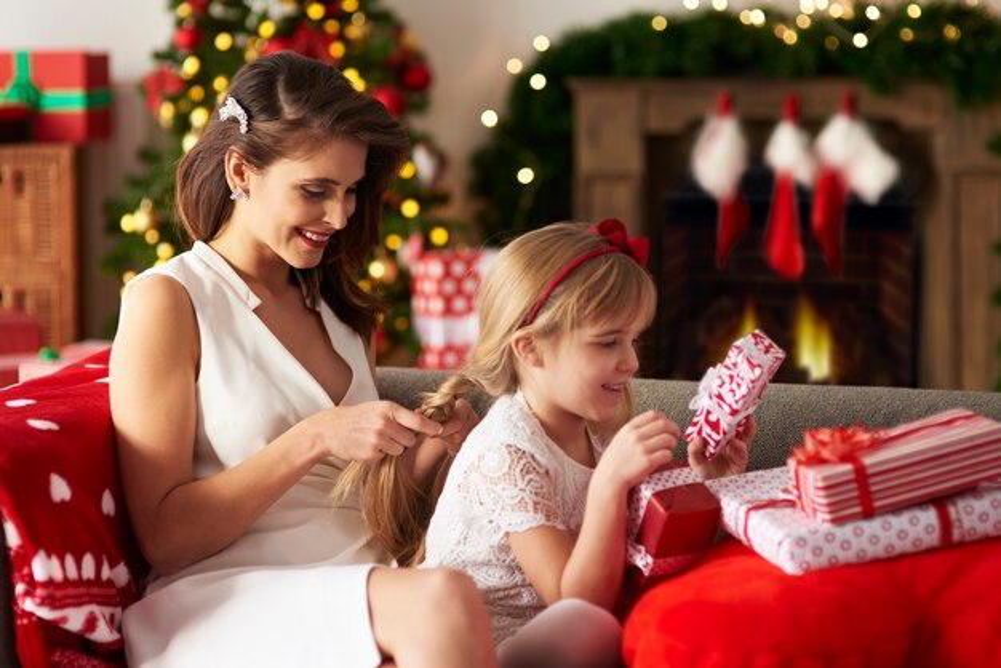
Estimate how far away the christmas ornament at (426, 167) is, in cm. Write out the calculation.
Edges: (421, 142), (431, 185)
Actual span ≈ 12.3 cm
Span in pixels = √((431 - 421)² + (185 - 142)²) = 44 px
Focal length ≈ 1620 px
Distance from the camera = focal length × actual span / span in pixels = 1620 × 12.3 / 44 = 452.9 cm
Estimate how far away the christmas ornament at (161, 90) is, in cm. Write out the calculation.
Edges: (146, 106), (180, 76)
Actual span ≈ 12.6 cm
Span in pixels = √((180 - 146)² + (106 - 76)²) = 45 px
Distance from the camera = focal length × actual span / span in pixels = 1620 × 12.6 / 45 = 453.6 cm
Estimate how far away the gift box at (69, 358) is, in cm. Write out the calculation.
Edges: (18, 373), (110, 342)
Actual span ≈ 16.7 cm
Span in pixels = √((110 - 18)² + (373 - 342)²) = 97 px
Distance from the camera = focal length × actual span / span in pixels = 1620 × 16.7 / 97 = 278.9 cm
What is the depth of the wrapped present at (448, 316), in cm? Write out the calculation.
Edges: (453, 249), (453, 369)
Actual span ≈ 31.8 cm
Span in pixels = 369 - 249 = 120 px
Distance from the camera = focal length × actual span / span in pixels = 1620 × 31.8 / 120 = 429.3 cm
